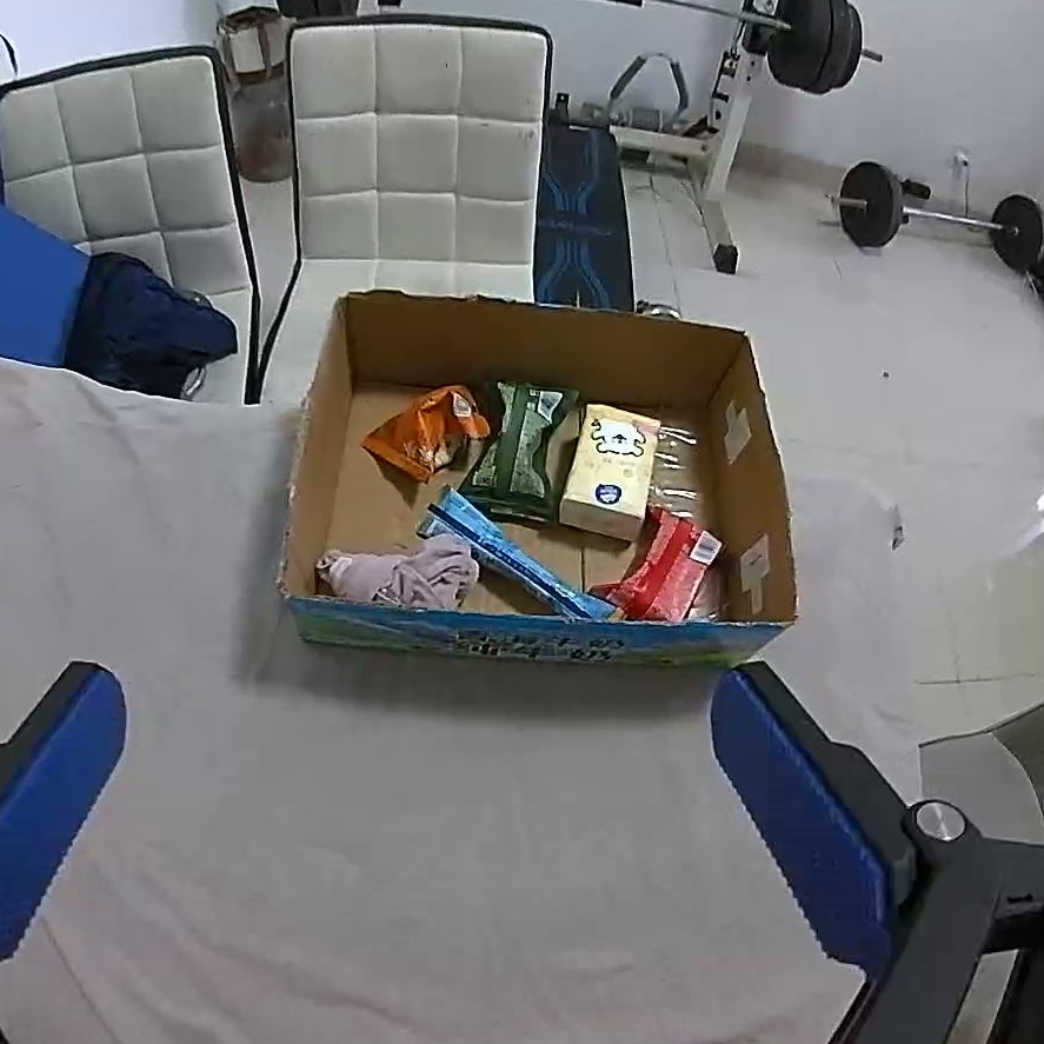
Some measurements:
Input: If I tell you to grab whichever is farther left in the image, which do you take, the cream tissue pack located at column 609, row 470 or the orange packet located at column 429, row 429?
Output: the orange packet
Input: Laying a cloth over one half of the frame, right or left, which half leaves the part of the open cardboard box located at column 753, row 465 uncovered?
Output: left
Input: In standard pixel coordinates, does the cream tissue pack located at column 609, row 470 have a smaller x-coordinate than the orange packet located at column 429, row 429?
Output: no
